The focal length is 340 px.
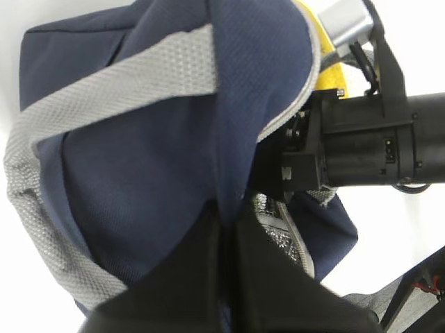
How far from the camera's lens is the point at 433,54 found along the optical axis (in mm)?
477

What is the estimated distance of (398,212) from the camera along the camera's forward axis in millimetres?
469

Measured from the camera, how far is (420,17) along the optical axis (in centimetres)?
46.2

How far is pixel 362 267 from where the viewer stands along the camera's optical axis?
0.450 meters

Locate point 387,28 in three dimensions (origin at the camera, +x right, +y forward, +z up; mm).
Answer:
(210, 440, 162)

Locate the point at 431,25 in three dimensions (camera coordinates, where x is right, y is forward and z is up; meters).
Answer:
(0.286, 0.472, 0.178)

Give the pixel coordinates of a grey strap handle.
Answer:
(105,82)

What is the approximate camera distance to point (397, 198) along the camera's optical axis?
466mm

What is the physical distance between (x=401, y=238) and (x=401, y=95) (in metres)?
0.361

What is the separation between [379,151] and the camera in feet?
0.603

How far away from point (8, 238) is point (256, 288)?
0.963 ft

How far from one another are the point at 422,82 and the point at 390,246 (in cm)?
22.8

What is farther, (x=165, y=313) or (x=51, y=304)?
(x=51, y=304)

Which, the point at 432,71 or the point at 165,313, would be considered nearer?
the point at 165,313

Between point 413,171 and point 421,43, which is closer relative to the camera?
point 413,171

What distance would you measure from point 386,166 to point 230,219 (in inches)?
4.66

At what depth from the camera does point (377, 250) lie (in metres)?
0.458

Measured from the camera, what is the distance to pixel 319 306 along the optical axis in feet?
0.198
